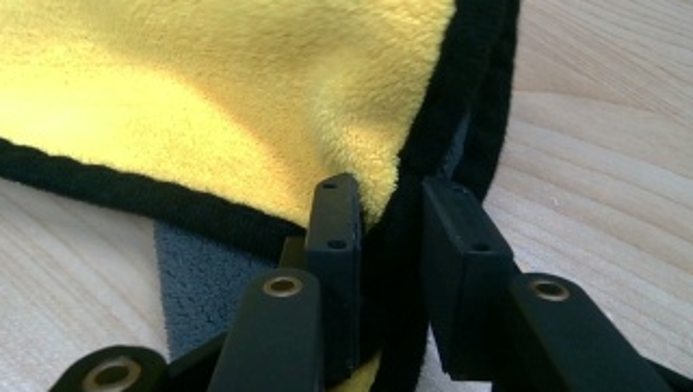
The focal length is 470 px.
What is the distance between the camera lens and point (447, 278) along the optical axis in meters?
0.08

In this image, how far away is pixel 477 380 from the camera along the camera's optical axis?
7.6cm

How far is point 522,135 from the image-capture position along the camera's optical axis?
145 millimetres

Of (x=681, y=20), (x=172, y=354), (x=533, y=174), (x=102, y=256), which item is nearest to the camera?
(x=172, y=354)

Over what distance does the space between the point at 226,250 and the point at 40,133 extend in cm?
5.5

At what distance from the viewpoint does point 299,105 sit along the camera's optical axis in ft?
0.36

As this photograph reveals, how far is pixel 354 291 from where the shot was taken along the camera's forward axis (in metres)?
0.07

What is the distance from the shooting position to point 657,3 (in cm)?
18.3

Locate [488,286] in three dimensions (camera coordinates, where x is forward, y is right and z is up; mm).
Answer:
(71, 21, -14)

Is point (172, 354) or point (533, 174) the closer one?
point (172, 354)

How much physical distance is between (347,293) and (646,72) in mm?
150

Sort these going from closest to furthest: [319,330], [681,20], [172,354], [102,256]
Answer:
[319,330], [172,354], [102,256], [681,20]

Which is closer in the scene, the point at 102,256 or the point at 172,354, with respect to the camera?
the point at 172,354

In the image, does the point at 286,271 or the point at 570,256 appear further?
the point at 570,256

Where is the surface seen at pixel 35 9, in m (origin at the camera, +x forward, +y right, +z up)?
(0.118, -0.078, 0.047)

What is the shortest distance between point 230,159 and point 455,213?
5.5 centimetres

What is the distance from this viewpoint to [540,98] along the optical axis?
0.15 meters

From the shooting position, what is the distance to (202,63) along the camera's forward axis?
0.11 m

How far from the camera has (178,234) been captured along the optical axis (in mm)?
103

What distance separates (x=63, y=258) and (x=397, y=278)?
82 millimetres

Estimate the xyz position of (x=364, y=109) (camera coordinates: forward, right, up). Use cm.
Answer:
(10.4, 0.4, 1.9)

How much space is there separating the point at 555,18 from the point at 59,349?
0.19 metres
